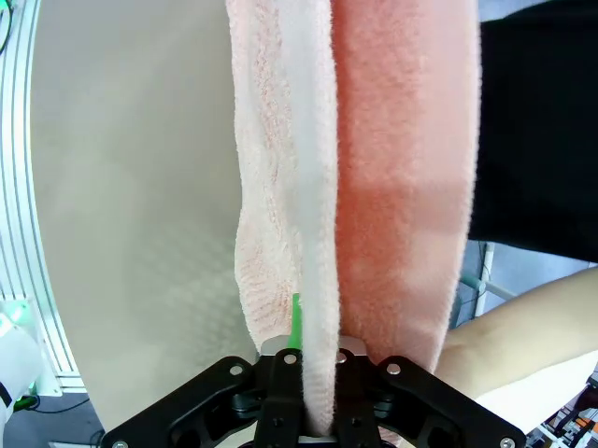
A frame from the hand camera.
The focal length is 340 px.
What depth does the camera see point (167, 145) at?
Point (167, 145) lies at roughly 41.5 cm from the camera.
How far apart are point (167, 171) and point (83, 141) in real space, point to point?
distance from point (167, 171) to point (83, 141) is roughly 13.0 cm
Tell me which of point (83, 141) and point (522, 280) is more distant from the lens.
Comparing how far point (83, 141) and point (522, 280) are from the camera, the farther is point (522, 280).
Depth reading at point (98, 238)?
From the viewpoint of this photo, point (98, 238) is 41.3 cm away.
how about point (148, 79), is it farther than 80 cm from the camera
no
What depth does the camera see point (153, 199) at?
The z-distance from the camera to point (153, 199) is 42.5 cm.
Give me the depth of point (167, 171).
Point (167, 171) has a depth from the camera of 42.2 cm.
